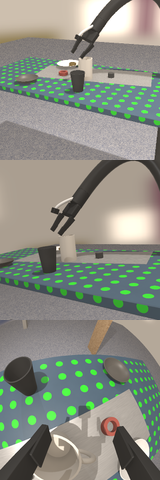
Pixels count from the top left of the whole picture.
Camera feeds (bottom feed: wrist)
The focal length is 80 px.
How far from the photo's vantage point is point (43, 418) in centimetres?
19.4

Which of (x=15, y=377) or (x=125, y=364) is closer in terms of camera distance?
(x=15, y=377)

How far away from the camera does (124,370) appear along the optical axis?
30.2cm

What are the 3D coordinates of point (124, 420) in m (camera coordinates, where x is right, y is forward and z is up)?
(0.143, 0.239, -0.068)

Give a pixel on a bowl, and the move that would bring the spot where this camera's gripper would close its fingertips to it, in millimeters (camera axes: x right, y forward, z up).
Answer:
(116, 369), offset (149, 228, 159)

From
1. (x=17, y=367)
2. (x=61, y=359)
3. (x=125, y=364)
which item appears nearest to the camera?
(x=17, y=367)

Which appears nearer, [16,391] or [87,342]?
[16,391]

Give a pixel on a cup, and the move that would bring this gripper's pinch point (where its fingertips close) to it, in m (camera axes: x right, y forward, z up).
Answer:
(18, 372), offset (-0.158, 0.086, 0.103)

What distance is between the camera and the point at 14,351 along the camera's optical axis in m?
1.044

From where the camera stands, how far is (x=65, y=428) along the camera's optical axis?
0.647 feet

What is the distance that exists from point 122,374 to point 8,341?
2.438 m

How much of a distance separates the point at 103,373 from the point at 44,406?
22.5cm

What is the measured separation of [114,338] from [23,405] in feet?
9.084

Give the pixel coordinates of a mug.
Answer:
(62, 459)

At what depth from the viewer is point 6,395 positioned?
0.186 metres

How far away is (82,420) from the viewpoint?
21.4 centimetres

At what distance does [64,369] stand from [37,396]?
12.0 centimetres

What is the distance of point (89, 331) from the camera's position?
5.567 ft

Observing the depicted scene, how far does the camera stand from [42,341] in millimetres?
1234

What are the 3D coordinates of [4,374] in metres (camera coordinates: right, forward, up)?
(-0.156, 0.117, 0.052)
